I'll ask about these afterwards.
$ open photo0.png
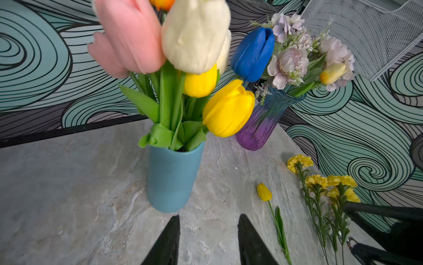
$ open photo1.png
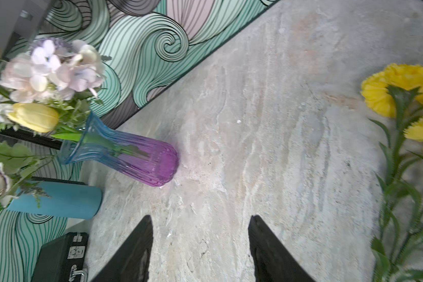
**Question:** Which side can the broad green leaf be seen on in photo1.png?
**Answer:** right

